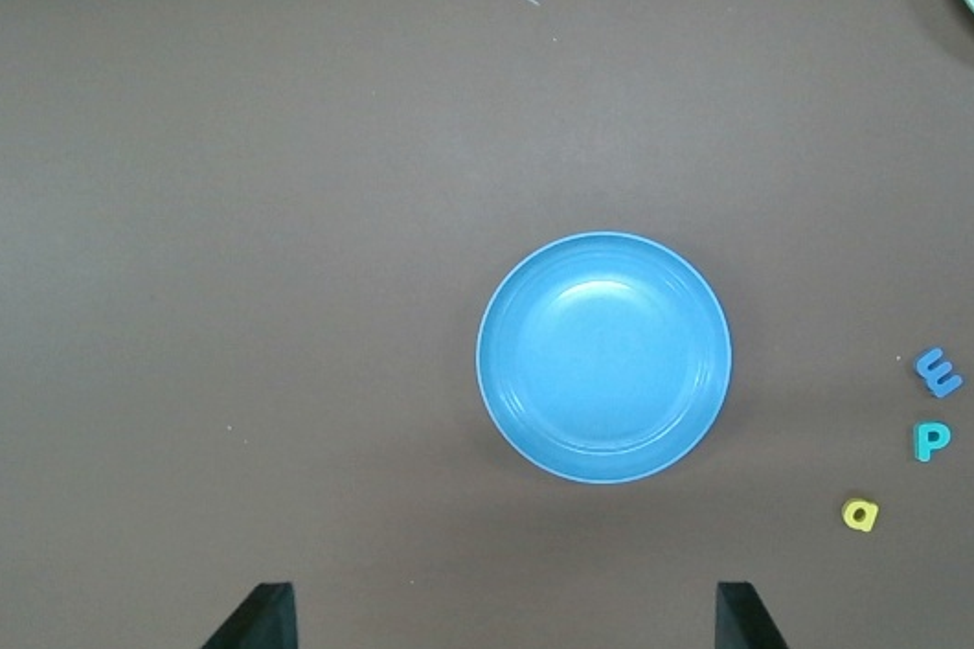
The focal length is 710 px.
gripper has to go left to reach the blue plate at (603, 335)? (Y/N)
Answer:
N.
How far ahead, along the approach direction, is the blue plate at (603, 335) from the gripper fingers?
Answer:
40.9 centimetres in the pointing direction.
